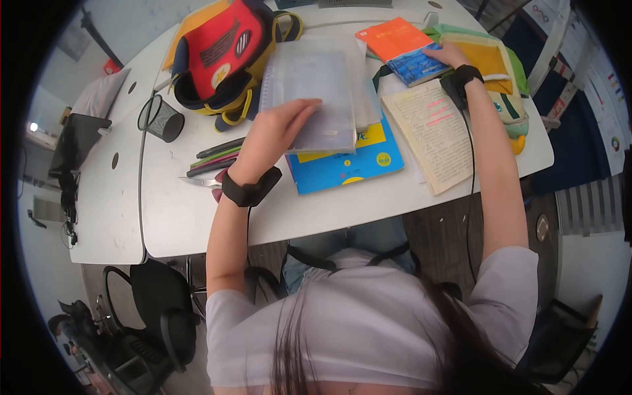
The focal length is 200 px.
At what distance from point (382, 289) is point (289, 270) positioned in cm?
35.4

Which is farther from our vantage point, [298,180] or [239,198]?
[298,180]

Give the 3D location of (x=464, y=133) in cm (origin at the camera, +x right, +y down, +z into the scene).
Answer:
(26.8, -12.3, 32.5)

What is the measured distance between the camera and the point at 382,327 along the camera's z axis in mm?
162

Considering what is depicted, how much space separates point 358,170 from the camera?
0.32 meters

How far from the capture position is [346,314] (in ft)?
0.63

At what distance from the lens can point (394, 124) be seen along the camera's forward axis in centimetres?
34.5

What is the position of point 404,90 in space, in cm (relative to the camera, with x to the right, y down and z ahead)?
(14.8, -20.7, 34.5)

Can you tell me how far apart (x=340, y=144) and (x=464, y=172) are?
0.797ft

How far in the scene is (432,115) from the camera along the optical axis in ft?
1.10

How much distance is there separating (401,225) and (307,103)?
42.8 cm

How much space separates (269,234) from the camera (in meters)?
0.33

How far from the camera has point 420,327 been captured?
15.0 centimetres

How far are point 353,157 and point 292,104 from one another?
137mm

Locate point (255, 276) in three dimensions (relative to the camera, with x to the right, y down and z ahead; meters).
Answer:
(-0.186, 0.207, 0.461)

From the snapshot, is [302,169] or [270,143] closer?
[270,143]

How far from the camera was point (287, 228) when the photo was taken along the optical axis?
0.33 meters

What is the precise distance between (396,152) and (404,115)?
8.6cm

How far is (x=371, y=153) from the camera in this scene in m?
0.32

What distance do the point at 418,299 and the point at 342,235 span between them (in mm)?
403
